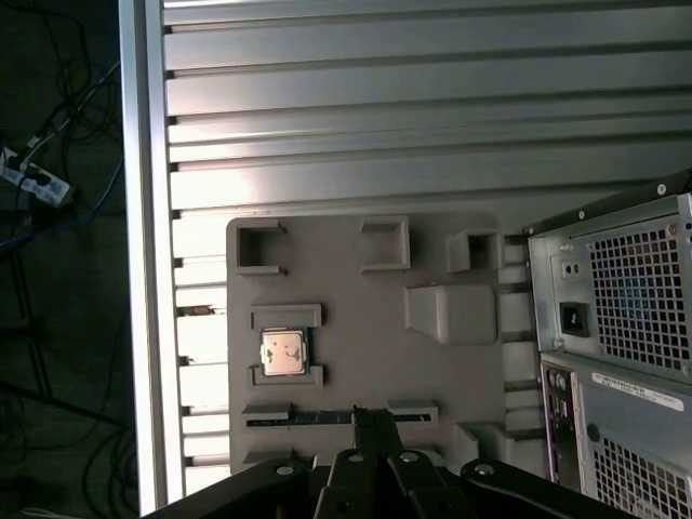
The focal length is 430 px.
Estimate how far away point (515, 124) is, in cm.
36.0
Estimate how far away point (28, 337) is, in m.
1.146
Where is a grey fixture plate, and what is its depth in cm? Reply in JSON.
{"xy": [367, 324], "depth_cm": 34.1}
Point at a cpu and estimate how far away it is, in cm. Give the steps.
Pixel: (283, 354)
Edges: (261, 352), (306, 352)
Size in the image = 306 - 261 = 45 px
Physical size ~ 3.4 cm
Depth = focal length * physical size / size in the image = 430 * 3.4 / 45 = 32.5 cm
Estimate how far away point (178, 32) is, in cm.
36.1
